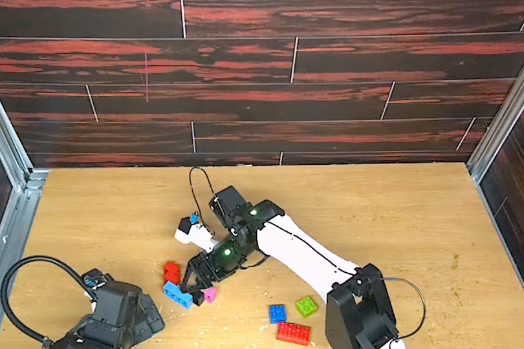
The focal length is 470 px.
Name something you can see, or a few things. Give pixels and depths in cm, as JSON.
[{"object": "long red lego brick", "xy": [291, 333], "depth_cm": 93.1}]
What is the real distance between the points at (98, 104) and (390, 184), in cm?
74.7
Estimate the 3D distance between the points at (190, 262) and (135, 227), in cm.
24.7
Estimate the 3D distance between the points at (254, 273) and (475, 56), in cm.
64.7
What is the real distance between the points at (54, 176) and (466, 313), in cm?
102.5
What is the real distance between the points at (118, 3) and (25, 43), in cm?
22.5
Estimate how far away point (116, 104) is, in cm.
108.6
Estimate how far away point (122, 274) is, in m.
1.034
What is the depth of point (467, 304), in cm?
99.7
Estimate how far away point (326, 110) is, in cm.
110.1
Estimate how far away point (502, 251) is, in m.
1.092
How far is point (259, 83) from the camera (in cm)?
103.6
